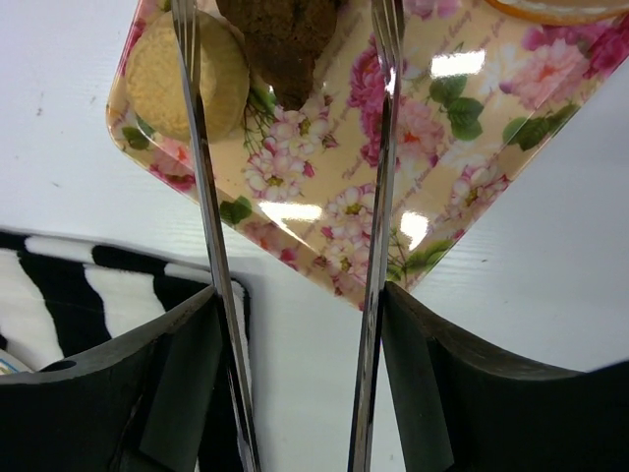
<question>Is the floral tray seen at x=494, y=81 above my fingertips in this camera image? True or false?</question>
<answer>True.</answer>
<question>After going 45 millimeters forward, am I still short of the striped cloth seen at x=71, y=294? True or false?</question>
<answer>True.</answer>
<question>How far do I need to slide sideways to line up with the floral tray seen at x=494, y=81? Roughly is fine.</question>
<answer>Right 94 millimeters.</answer>
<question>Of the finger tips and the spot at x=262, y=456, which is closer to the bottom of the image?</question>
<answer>The spot at x=262, y=456.</answer>
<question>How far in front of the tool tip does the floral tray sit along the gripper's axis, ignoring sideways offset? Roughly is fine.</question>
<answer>100 millimeters.</answer>
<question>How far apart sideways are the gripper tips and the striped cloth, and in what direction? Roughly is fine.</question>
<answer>Left 188 millimeters.</answer>
